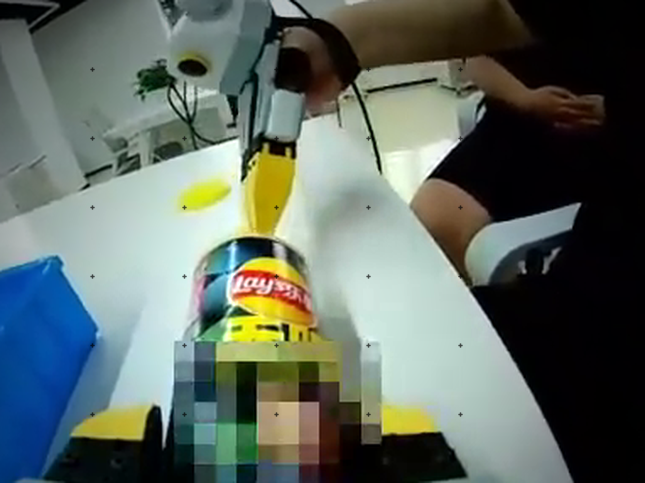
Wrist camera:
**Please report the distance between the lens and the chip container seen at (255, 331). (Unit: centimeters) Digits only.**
12.7

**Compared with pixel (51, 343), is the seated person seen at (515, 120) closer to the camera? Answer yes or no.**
No.

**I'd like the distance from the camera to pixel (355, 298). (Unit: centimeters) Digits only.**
22.8

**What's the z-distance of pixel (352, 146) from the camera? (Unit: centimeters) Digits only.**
48.4

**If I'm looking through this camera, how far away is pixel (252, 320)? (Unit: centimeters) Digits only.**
13.2

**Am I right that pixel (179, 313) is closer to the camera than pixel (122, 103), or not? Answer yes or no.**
Yes.

